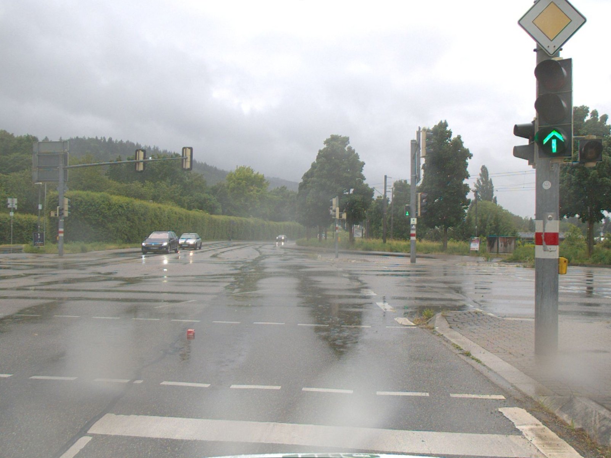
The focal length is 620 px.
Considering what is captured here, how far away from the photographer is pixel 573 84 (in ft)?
24.3

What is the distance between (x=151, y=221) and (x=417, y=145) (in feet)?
117

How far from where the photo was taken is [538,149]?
25.7 feet

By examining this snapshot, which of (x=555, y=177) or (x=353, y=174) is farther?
(x=353, y=174)

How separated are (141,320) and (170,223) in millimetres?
58951

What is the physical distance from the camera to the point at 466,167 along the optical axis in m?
46.0

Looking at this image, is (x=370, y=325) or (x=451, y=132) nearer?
(x=370, y=325)

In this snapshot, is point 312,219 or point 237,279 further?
point 312,219

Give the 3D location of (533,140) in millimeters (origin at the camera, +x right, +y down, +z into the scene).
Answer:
(2975, -1099, 8071)

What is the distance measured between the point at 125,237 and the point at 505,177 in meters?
47.9

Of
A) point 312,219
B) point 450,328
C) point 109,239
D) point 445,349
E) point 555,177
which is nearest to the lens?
point 445,349

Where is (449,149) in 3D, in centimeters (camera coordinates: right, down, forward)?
(1051, -555, 4510)

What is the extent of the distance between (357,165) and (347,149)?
167 centimetres

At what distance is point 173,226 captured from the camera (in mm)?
70073

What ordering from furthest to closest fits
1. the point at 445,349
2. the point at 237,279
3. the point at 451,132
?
the point at 451,132
the point at 237,279
the point at 445,349

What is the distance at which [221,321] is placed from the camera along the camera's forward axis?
1012cm

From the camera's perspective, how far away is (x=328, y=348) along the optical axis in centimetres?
795

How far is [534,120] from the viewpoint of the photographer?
778 centimetres

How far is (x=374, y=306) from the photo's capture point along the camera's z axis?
1218 centimetres

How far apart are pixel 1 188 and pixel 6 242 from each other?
28159 mm

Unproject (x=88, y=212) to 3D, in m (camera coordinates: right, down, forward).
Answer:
(-17.04, -1.25, 48.22)

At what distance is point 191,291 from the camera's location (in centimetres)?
1491

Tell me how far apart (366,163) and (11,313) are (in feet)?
149
